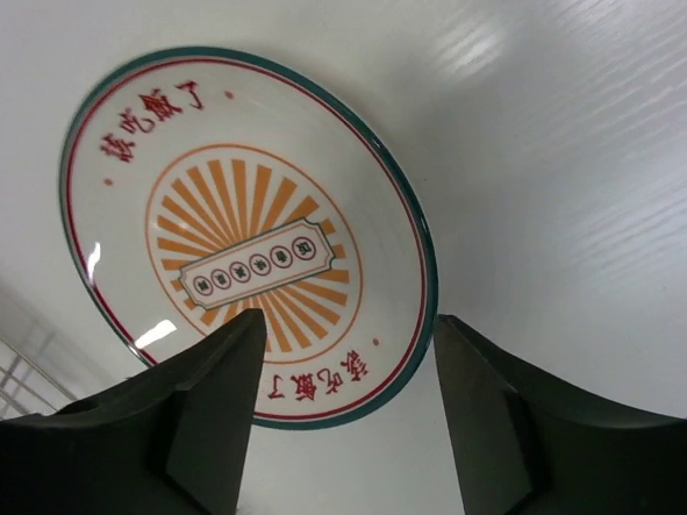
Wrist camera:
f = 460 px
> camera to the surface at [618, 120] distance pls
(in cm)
16.2 centimetres.
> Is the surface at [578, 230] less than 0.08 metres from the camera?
No.
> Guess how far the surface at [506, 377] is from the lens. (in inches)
3.5 inches.
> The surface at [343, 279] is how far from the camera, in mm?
229 millimetres.
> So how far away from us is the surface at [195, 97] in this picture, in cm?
21.2 centimetres.
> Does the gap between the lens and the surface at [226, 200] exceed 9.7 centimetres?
Yes.
